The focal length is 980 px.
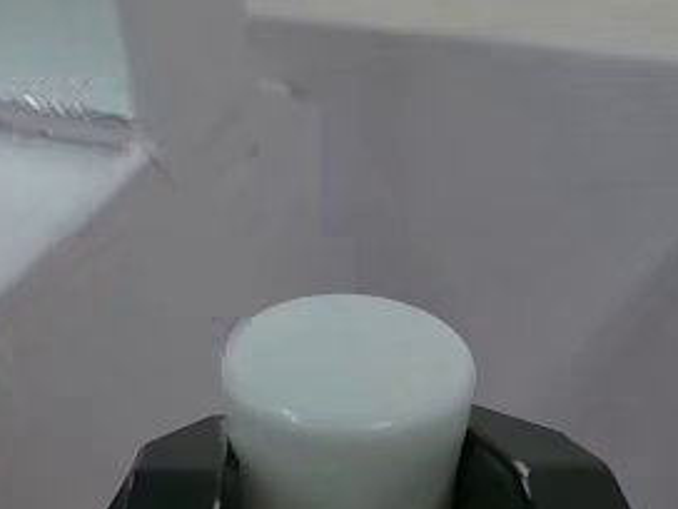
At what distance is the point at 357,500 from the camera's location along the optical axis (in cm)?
8.3

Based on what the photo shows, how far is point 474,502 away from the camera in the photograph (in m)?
0.086

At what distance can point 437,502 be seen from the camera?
0.088 m

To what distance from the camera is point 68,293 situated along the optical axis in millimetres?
160

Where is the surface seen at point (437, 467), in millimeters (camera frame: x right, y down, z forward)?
(9, 19, 86)

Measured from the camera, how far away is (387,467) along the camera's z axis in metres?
0.082

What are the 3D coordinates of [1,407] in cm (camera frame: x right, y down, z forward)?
(-5.2, 2.4, 14.7)

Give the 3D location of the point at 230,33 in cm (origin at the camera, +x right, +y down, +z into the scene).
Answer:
(-2.2, -4.4, 19.9)

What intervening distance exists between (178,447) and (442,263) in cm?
15.2

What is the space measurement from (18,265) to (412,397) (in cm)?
8.8

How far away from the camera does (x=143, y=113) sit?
0.182m

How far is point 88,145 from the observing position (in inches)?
7.95

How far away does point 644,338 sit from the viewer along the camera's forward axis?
0.222 metres

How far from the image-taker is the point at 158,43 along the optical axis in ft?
0.578
